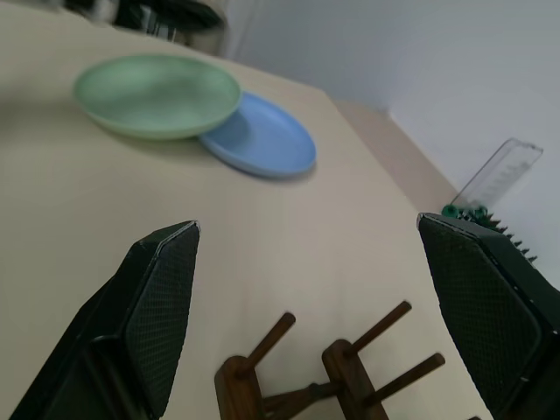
[request] Which has the lower depth value, pixel (517,383) or pixel (449,204)?
[reply] Of pixel (449,204) and pixel (517,383), the one nearer the lens is pixel (517,383).
[request] Which has the lower depth value, pixel (87,70) or pixel (155,324)?
[reply] Of pixel (155,324) and pixel (87,70), the one nearer the lens is pixel (155,324).
[request] Which has the lower depth value, pixel (217,73) or pixel (210,380)?
[reply] Of pixel (210,380) and pixel (217,73), the one nearer the lens is pixel (210,380).
[request] Q: distance between pixel (210,380) and pixel (87,70)?
[reply] The estimated distance from pixel (87,70) to pixel (210,380) is 0.374 m.
